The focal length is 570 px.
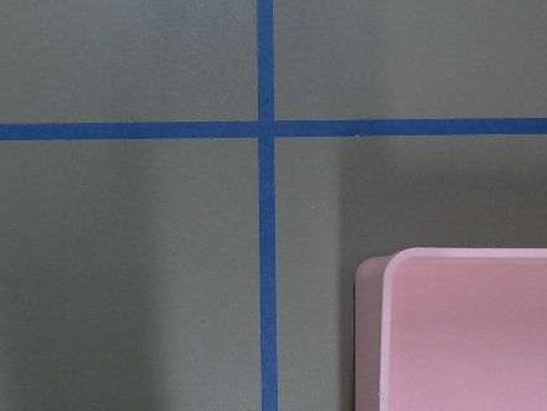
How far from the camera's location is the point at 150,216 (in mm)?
349

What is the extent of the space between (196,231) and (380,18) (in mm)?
174

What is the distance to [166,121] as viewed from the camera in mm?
352

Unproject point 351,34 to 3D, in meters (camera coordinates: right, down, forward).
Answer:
(0.048, -0.106, 0.363)

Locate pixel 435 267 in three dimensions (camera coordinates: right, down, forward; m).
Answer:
(0.100, 0.038, 0.357)

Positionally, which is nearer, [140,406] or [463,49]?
[140,406]

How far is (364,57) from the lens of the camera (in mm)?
362

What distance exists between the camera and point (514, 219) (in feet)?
1.20

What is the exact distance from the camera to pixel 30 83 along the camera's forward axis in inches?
13.68

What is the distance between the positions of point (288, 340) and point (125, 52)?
0.20 meters

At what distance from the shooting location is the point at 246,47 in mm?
358

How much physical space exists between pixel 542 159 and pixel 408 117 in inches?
3.48

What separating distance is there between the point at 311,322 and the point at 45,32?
24.1cm

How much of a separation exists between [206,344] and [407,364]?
12.4cm

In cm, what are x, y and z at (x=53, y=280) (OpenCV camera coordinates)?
(-13.4, 4.5, 34.3)

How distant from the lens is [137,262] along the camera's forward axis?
34.7 cm

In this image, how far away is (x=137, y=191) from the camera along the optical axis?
0.35 metres

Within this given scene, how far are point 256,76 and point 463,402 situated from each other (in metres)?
0.24

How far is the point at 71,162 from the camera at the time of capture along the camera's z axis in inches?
13.66
